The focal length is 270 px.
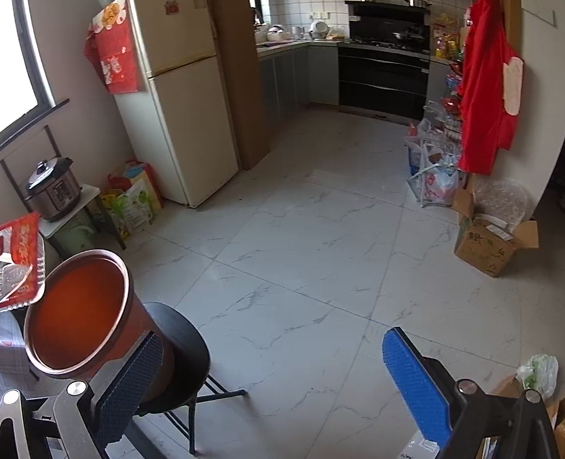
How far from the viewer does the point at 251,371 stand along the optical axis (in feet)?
2.989

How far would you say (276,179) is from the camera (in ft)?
5.969

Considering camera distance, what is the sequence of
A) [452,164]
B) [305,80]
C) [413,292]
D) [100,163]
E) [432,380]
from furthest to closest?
1. [305,80]
2. [100,163]
3. [452,164]
4. [413,292]
5. [432,380]

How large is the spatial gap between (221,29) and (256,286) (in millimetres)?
1451

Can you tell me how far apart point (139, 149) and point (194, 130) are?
0.421m

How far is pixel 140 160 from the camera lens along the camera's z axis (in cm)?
158.5

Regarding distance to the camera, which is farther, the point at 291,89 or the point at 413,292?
the point at 291,89

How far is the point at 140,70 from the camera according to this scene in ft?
3.448

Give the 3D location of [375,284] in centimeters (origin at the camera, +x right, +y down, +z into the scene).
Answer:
(42.1, 23.8, 116.1)

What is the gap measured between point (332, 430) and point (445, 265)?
94.2 cm

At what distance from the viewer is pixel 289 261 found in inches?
50.94

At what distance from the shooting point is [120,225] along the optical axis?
1440mm

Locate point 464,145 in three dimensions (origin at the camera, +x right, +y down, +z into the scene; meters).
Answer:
(0.869, -0.420, 1.052)

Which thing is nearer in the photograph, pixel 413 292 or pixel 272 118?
pixel 413 292

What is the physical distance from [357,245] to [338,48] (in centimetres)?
210.2

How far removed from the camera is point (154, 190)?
5.297 feet

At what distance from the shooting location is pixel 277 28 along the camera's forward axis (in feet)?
8.288

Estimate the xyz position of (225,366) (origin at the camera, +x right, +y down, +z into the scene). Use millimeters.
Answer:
(-213, 516, 930)

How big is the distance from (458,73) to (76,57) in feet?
8.146

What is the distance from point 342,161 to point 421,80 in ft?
4.159

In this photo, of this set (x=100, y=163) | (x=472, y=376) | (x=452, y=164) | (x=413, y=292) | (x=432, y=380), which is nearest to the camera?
(x=432, y=380)

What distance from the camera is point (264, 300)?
1.143 meters

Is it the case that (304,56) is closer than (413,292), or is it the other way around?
(413,292)
